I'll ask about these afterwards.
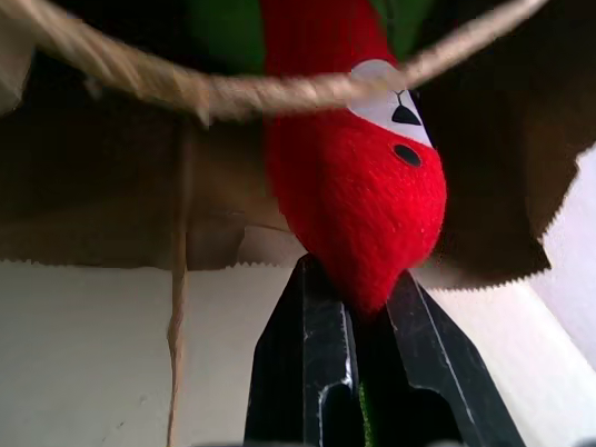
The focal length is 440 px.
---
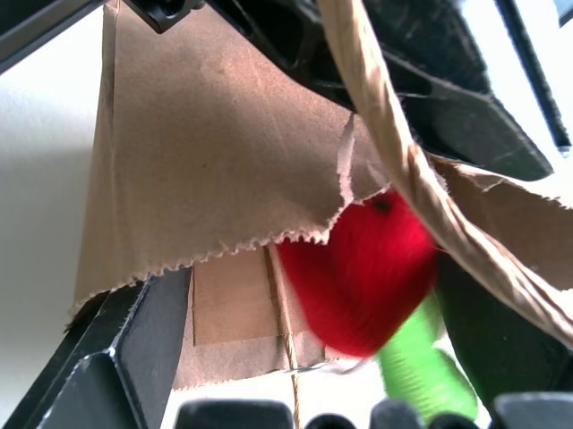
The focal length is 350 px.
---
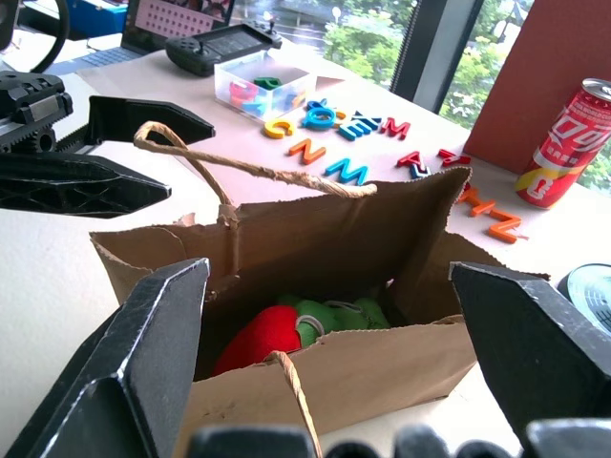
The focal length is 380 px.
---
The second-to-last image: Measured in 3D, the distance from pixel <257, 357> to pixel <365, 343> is 70 mm.
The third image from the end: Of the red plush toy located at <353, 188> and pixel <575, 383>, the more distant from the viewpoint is pixel <575, 383>.
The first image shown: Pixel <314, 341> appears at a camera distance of 62 mm.
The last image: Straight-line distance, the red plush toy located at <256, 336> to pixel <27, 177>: 136 mm.
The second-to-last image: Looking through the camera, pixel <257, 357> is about 142 mm away.
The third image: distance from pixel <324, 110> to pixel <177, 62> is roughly 273 mm
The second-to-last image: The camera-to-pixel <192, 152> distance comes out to 79 mm.
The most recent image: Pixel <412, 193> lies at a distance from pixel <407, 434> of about 192 mm.
